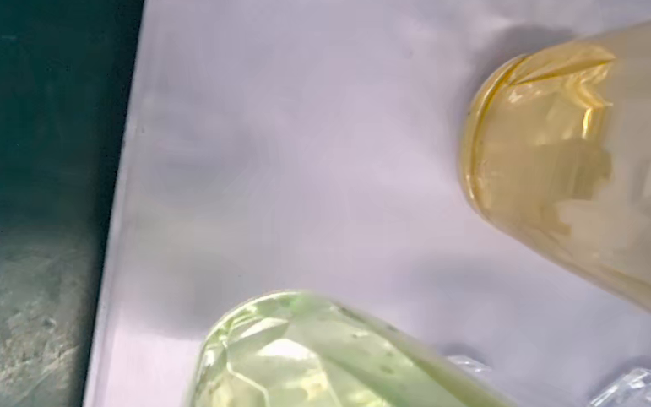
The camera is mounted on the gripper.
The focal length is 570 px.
how far away is the spot at pixel (361, 29) from the camera in this shot
I need it in meters. -> Somewhere near 0.192 meters.
how far away is the spot at pixel (237, 99) from the camera in this shot
I need it in meters. -> Somewhere near 0.175 meters.
how far away is the spot at pixel (632, 212) from the camera in this shot
I need it in meters. -> Somewhere near 0.166 meters.
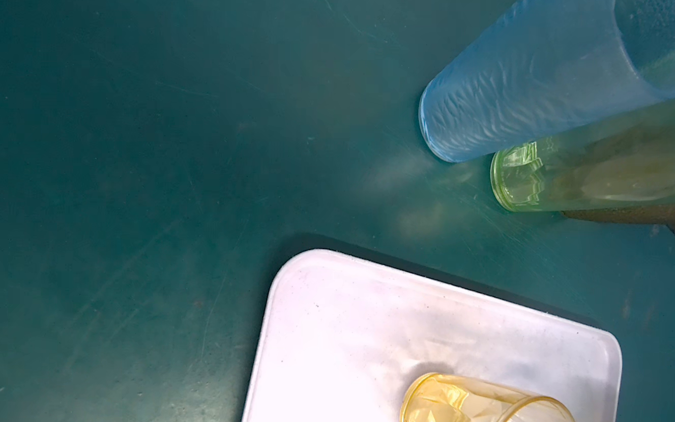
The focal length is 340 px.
how far away is the spot at pixel (421, 38) from the camera in this shot
I need it in meters. -> Somewhere near 0.292 meters.
how far away is the spot at pixel (54, 92) from the camera in this shot
I need it in meters. -> Somewhere near 0.190 meters.
how far away is the spot at pixel (481, 3) from the camera in this shot
I need it in meters. -> Somewhere near 0.323 meters.
